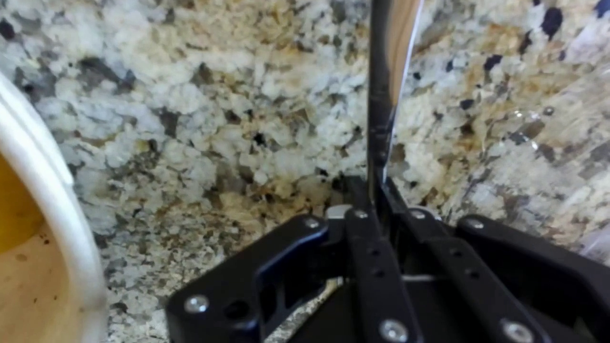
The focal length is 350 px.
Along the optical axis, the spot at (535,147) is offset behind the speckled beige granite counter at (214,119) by 2 cm.
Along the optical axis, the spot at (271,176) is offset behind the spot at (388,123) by 3 cm.
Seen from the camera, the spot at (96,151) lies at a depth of 15 cm.
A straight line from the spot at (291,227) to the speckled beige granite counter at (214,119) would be 7 cm long.
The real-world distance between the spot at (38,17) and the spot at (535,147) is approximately 22 cm.
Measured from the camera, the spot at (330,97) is 15 cm away.
